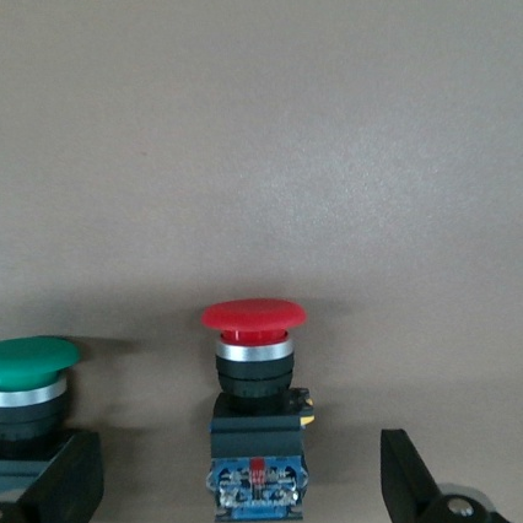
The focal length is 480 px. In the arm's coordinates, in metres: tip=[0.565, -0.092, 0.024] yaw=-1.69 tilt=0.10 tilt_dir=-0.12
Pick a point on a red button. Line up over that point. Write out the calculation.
Red button: pixel (253, 413)
Going straight down, the gripper lands at: (242, 430)
Offset right in the picture: about 0.003 m
Offset up in the picture: about 0.004 m
Picture right, in the arm's axes = (cos(yaw), sin(yaw)) = (cos(-1.69), sin(-1.69)) = (-0.119, -0.993)
Picture up, in the arm's axes = (-sin(yaw), cos(yaw)) = (0.993, -0.119)
Move = offset right * picture right + offset up * picture up = 0.003 * (-0.119, -0.993) + 0.004 * (0.993, -0.119) = (0.004, -0.003) m
Goal = tip + move = (0.565, -0.092) + (0.004, -0.003) = (0.569, -0.095) m
Length of the move = sqrt(0.004^2 + (-0.003)^2) = 0.005 m
Lined up to begin with (within 0.02 m)? 0.005 < 0.02, so yes
